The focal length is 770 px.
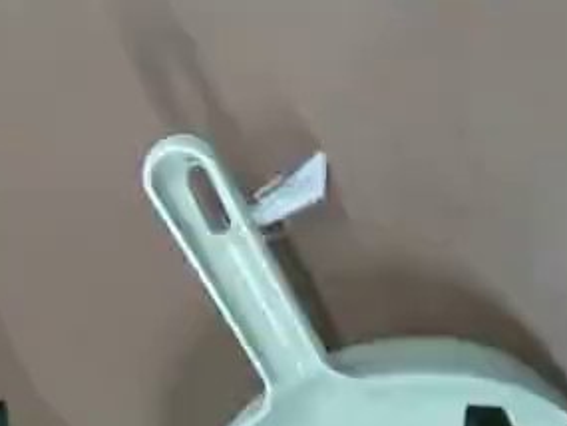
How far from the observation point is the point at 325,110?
367mm

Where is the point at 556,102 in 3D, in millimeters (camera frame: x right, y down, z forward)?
(125, -51, 351)

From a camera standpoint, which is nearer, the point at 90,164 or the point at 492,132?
the point at 492,132

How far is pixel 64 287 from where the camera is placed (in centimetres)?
40.9

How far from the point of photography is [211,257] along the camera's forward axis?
0.347 metres

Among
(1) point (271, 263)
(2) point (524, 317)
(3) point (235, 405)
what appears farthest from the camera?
(3) point (235, 405)

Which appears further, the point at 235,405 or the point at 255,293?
the point at 235,405

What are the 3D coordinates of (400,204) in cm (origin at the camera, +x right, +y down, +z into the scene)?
(5.6, -0.5, 37.2)

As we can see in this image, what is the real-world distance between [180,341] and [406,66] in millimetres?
181

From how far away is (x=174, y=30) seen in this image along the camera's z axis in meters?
0.369

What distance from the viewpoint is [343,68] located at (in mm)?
361

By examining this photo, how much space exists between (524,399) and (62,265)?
0.780 ft

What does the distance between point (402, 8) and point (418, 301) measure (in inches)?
5.55

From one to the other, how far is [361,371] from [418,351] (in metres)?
0.030

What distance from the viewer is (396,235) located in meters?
0.376

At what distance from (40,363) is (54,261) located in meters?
0.059

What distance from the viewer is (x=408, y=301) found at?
15.05 inches

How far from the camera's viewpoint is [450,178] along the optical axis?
366 mm

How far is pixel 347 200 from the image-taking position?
0.375 meters

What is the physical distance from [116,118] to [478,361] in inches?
8.33

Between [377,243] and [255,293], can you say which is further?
[377,243]

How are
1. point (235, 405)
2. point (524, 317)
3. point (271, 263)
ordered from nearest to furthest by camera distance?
point (271, 263) < point (524, 317) < point (235, 405)

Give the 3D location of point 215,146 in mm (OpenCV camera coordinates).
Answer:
(-33, -33, 379)
